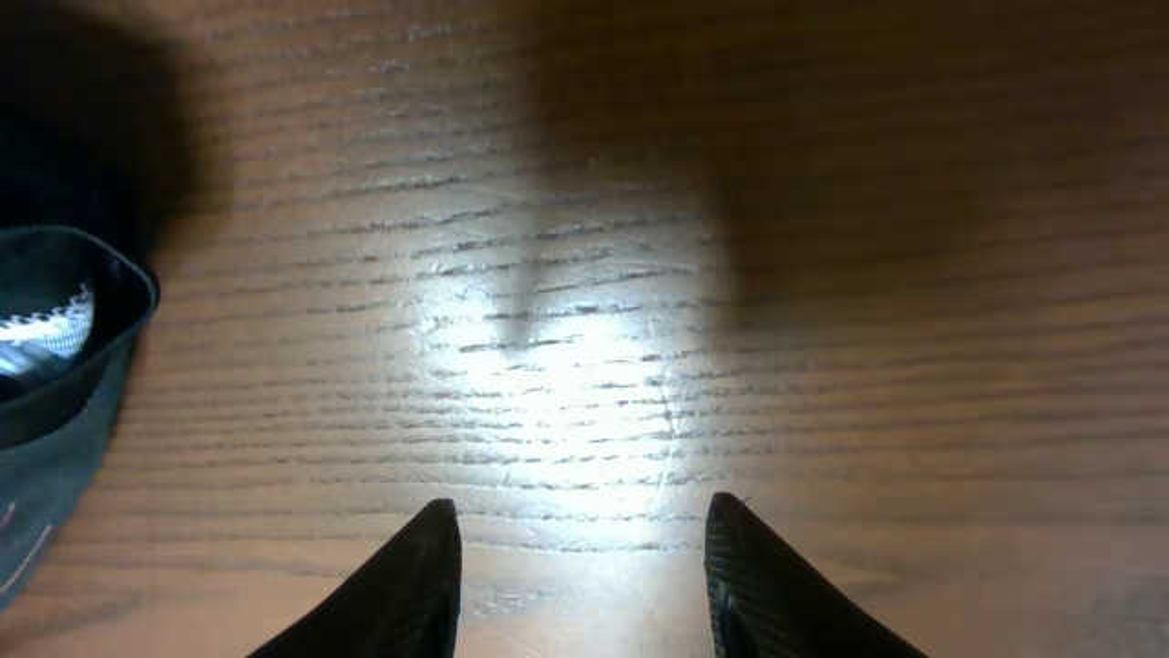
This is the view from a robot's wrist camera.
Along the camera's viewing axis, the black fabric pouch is 0.12m out.
